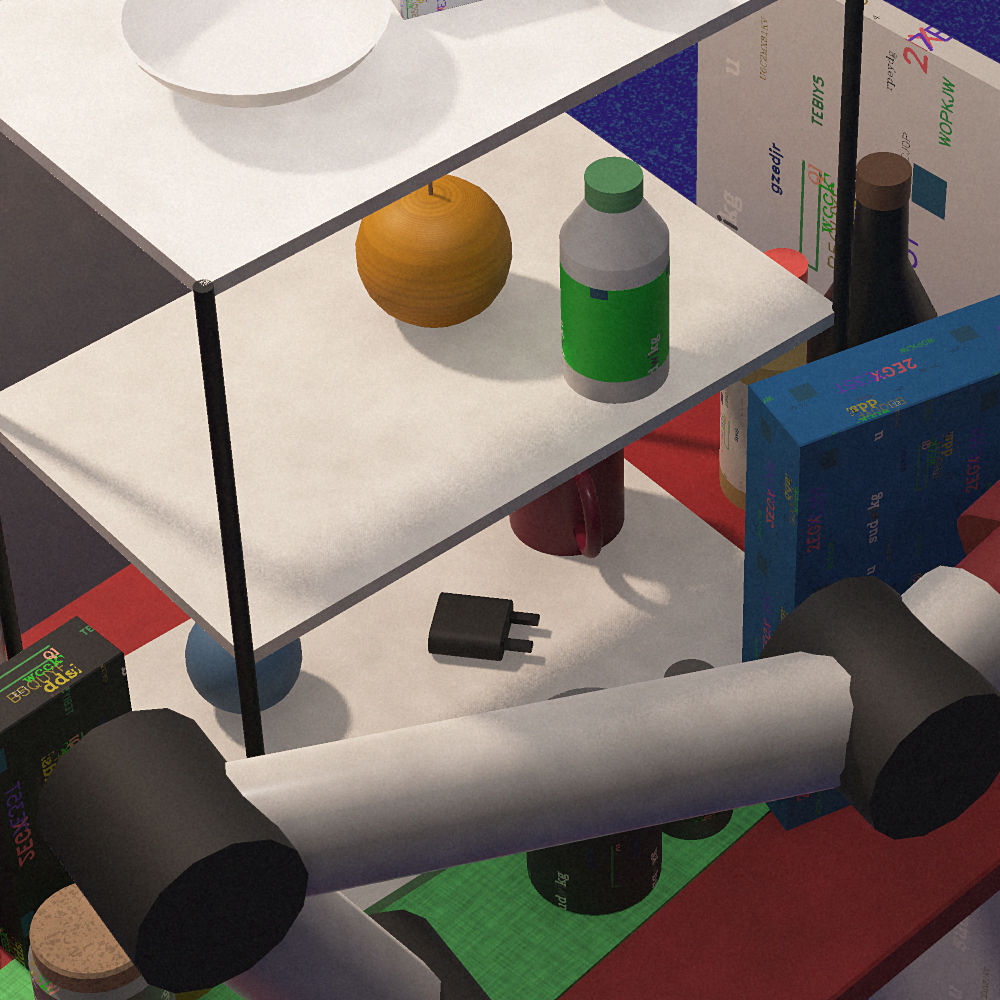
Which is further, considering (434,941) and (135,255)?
(135,255)

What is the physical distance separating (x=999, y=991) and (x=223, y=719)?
2.710ft

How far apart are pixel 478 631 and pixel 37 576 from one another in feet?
1.59

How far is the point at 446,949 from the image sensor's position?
71.34 inches

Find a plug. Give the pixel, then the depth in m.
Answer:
[477,627], 2.104 m

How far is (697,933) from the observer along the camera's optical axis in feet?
6.46

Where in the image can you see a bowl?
(249, 45)

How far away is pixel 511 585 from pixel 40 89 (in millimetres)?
536

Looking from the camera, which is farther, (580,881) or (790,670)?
(580,881)

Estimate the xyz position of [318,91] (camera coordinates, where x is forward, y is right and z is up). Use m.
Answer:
(1.697, -0.085, 0.191)

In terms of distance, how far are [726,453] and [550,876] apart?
1.133ft

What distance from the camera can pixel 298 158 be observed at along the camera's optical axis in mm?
1689

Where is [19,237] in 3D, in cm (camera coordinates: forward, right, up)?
(229.9, -30.4, 16.6)

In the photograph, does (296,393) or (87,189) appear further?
(296,393)

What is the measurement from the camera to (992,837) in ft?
6.61

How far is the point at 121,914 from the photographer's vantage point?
1.57 metres

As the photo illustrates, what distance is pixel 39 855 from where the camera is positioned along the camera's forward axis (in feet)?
6.28

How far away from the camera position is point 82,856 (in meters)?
1.59

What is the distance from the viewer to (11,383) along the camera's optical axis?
7.751ft
